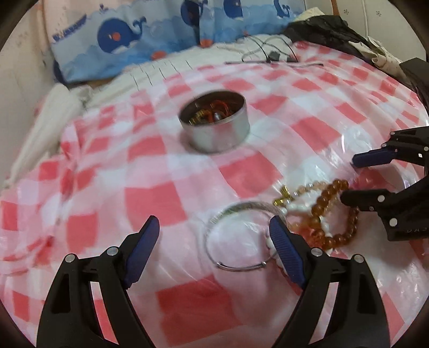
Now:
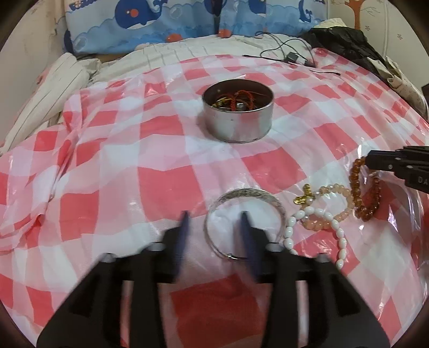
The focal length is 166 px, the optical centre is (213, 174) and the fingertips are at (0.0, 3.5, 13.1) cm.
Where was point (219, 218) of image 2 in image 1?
[198, 226]
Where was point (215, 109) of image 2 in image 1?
[192, 125]
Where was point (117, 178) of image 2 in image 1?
[109, 199]
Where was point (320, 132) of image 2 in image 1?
[298, 129]
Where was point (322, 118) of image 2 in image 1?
[300, 114]
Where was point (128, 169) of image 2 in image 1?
[119, 190]
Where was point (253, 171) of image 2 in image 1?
[229, 179]
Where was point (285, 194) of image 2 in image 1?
[262, 197]
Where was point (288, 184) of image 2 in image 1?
[265, 187]
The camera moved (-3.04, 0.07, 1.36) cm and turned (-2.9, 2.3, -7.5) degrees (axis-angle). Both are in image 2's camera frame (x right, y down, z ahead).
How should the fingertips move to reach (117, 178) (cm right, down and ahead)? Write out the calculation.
Same point in image 1: (109, 199)
Lens distortion: too large to triangulate
Estimated depth ≈ 13.8 cm
Right of the camera ≈ -9.1 cm
Down from the camera ≈ 0.4 cm
From the fingertips = (right, down, depth) - fingertips = (-9.1, 0.4, 13.8) - (0.0, 3.5, 13.1) = (-9.1, -3.1, 0.7) cm
Would the fingertips close on that exact spot? no
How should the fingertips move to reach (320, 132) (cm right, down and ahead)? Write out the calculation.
Same point in image 1: (298, 129)
Lens distortion: too large to triangulate
Estimated depth ≈ 18.2 cm
Right of the camera ≈ 14.3 cm
Down from the camera ≈ -5.6 cm
From the fingertips = (right, down, depth) - fingertips = (14.3, -5.6, 18.2) - (0.0, 3.5, 13.1) = (14.3, -9.1, 5.1) cm
Would the fingertips close on that exact spot? no
